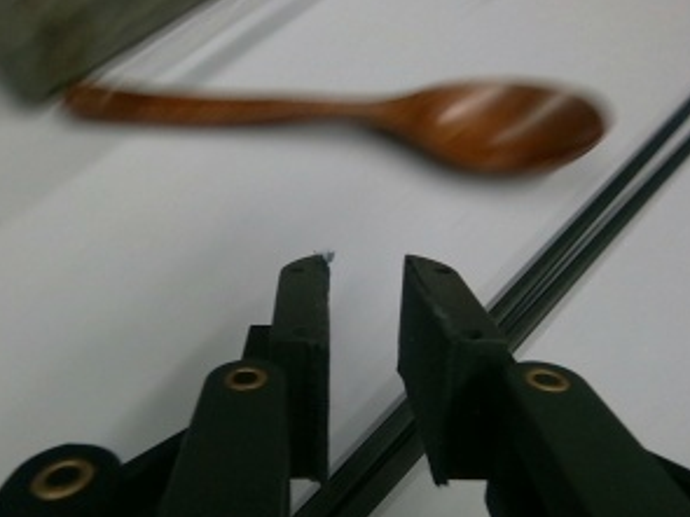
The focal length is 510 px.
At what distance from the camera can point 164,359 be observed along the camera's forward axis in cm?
13.7

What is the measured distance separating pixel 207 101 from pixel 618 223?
0.475 feet

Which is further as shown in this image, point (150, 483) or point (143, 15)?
point (143, 15)

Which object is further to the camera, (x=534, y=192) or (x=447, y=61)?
(x=447, y=61)

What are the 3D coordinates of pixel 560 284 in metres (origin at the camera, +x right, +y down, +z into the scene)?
(0.066, 0.008, 0.159)

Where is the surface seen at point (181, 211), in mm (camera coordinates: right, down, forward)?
(-53, -15, 160)

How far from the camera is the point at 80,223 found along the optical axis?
15.5 cm

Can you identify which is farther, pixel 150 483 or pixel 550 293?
pixel 550 293

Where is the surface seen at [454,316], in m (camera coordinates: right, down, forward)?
(0.017, 0.009, 0.080)

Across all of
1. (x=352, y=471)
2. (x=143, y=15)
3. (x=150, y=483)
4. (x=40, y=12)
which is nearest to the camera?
(x=150, y=483)

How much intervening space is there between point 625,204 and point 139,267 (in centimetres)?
16.0

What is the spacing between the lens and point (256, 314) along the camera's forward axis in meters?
0.15

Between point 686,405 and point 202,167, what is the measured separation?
162mm

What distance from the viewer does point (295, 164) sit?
0.17m

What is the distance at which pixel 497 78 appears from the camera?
20.0 centimetres

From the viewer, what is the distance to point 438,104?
6.78 inches

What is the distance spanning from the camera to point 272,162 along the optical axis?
17.2 cm

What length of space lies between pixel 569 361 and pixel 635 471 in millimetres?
99

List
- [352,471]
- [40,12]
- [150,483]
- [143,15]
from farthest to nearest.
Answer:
1. [143,15]
2. [40,12]
3. [352,471]
4. [150,483]

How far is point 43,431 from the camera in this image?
0.13 metres

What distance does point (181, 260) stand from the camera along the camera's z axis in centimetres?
15.2

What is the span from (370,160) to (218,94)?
0.06 metres

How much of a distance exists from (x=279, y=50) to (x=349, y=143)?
2.10 inches
